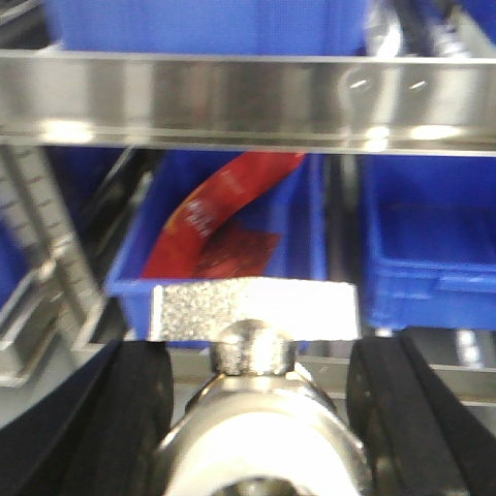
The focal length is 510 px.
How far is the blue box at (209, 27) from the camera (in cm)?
52.8
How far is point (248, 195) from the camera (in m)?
1.053
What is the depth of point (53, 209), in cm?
80.7
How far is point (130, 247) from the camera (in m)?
0.897
